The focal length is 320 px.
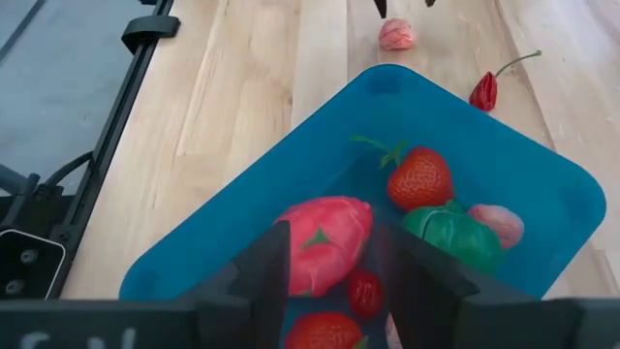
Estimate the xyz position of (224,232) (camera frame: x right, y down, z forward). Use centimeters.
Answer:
(-4.7, 3.0, 17.2)

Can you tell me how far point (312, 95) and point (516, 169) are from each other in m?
0.159

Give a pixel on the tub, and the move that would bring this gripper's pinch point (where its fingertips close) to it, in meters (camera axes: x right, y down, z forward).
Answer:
(542, 184), offset (0.103, -0.015, 0.041)

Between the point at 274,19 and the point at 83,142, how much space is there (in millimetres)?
1458

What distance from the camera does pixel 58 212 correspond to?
0.225 m

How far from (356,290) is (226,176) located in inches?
4.98

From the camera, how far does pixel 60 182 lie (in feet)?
0.749

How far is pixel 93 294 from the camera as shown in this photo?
0.207m

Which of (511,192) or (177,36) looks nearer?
(511,192)

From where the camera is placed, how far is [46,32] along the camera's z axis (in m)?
1.869

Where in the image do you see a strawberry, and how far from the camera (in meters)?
(419,178), 0.177 meters

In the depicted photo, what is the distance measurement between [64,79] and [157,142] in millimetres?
1857

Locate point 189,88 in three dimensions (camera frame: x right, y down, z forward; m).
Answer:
(-0.110, -0.081, 0.286)

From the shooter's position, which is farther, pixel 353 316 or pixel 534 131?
pixel 534 131

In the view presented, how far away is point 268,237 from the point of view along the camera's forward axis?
0.089 metres

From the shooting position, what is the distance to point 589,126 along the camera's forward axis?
0.215m

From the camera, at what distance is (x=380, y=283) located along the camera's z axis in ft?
0.546

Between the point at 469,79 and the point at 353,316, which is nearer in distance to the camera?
the point at 353,316

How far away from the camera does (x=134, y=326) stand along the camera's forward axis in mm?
34
